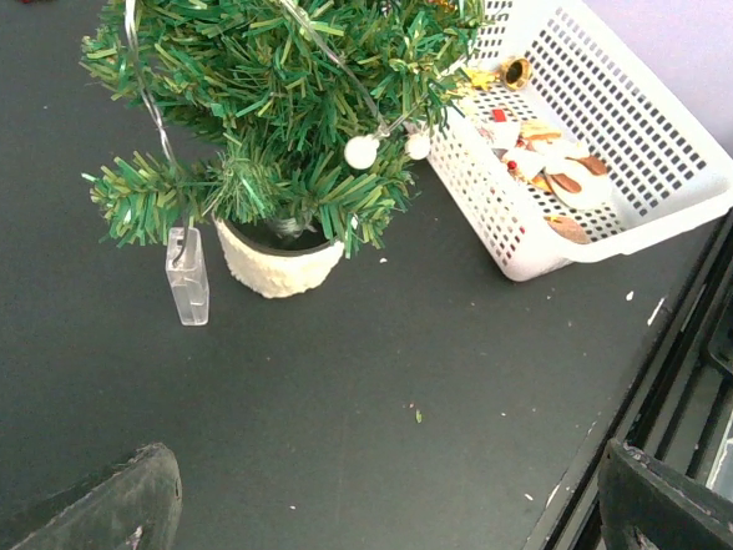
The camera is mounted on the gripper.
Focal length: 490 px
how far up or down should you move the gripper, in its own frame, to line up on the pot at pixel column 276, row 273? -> Down 5.8 centimeters
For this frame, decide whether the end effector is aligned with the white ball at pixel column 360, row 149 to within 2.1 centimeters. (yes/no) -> No
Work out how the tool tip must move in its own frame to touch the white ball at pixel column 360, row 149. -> Left 1.6 centimeters, then up 3.7 centimeters, then forward 16.7 centimeters
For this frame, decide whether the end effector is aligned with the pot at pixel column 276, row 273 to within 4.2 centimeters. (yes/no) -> No
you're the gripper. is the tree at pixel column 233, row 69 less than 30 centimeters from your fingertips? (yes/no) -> Yes
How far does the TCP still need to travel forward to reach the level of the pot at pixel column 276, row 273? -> 24.6 centimeters
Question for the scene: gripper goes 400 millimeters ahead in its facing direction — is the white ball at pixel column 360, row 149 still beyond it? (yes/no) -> No
